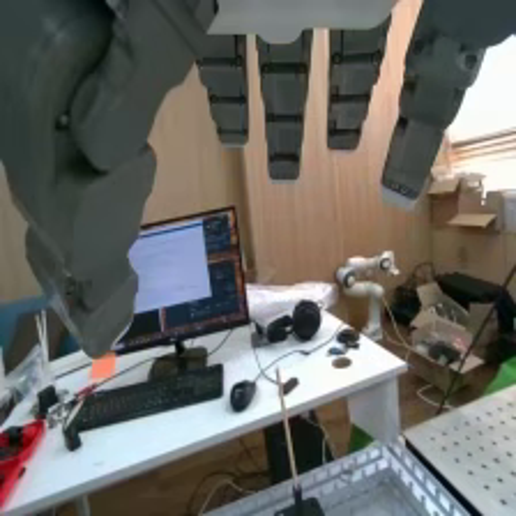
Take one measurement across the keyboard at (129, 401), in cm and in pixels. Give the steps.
Physical span: about 42.7 cm
Edge pixels: (77, 414), (223, 379)
Span in pixels = sqrt((223 - 77)^2 + (414 - 379)^2) = 150 px
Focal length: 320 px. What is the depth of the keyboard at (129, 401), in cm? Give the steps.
Distance from the camera = focal length * physical span / span in pixels = 320 * 42.7 / 150 = 91.1 cm
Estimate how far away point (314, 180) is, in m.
2.741
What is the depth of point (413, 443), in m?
0.536
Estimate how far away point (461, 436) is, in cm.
53.0
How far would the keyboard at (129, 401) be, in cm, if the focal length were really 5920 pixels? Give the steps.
Distance from the camera = focal length * physical span / span in pixels = 5920 * 42.7 / 150 = 1685.2 cm
